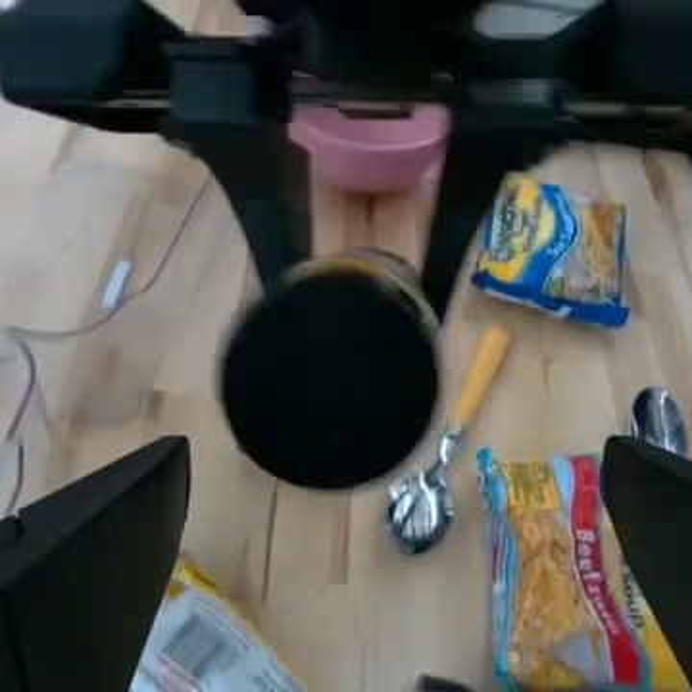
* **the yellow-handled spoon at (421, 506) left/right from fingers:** Right: 33 mm.
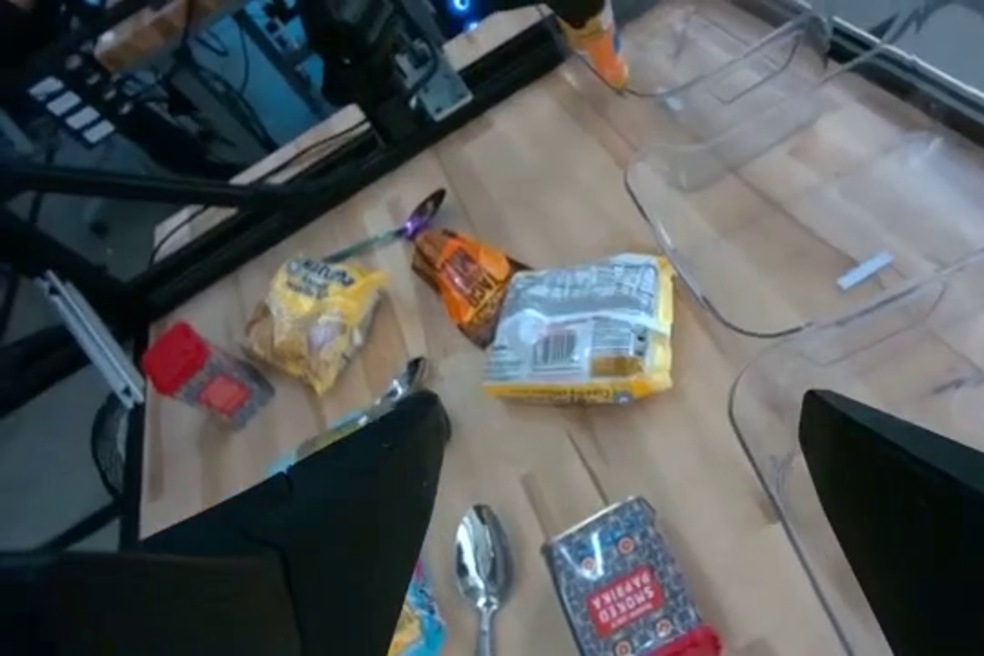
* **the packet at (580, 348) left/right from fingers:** Left: 11 mm.
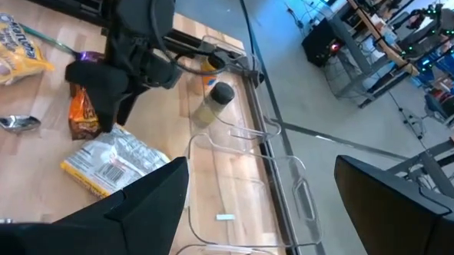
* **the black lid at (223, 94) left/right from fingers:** Left: 53 mm.
